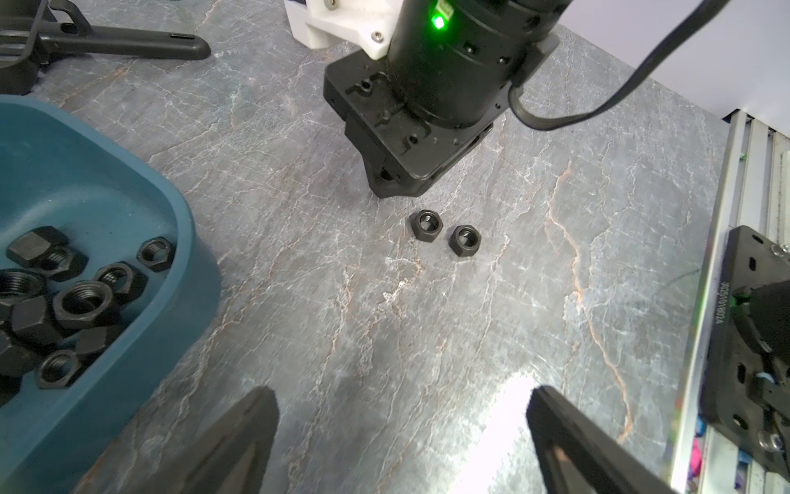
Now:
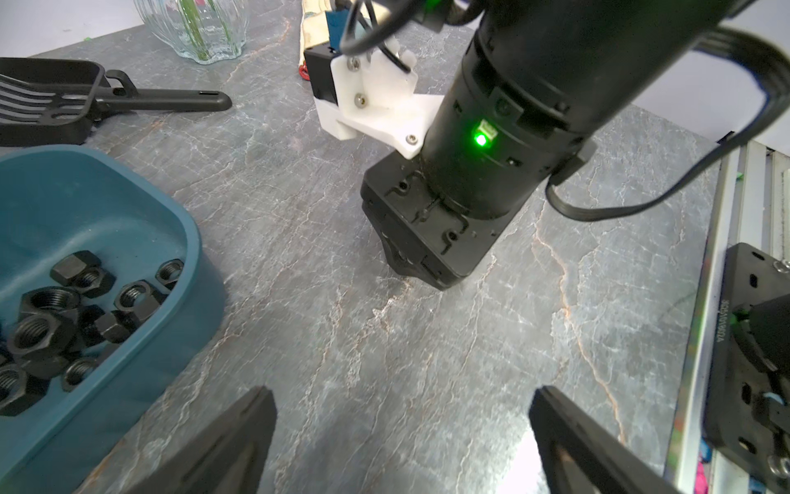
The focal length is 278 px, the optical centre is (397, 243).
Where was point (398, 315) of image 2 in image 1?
[410, 299]
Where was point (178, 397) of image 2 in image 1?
[176, 390]
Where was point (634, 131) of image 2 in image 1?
[646, 105]
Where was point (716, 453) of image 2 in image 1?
[710, 428]
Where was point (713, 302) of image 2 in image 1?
[714, 284]
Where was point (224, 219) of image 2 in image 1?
[212, 190]
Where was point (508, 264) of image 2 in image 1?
[521, 245]
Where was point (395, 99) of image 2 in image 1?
moved
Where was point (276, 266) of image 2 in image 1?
[275, 245]
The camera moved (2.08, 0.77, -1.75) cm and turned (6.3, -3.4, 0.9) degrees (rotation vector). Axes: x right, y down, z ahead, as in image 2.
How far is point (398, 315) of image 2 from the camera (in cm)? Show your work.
In image 1: (410, 299)
Lens distortion: small
With the camera's turn undone = (410, 299) rotated by (-6.3, 3.4, -0.9) degrees = (428, 332)
Parallax in x = 428 - 398 = 30 px
Pixels from centre = 428 - 397 = 31 px
Depth = (focal length × move right - pixels from centre × move ahead) / parallax = (278 × 2.08 - 31 × (-1.75)) / 30 = (578.24 - (-54.25)) / 30 = 632.49 / 30 = 21.1 cm
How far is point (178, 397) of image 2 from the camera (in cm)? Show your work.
In image 1: (176, 390)
Lens distortion: small, but non-square pixels can throw off triangulation
Depth by eye ≈ 17.1 cm
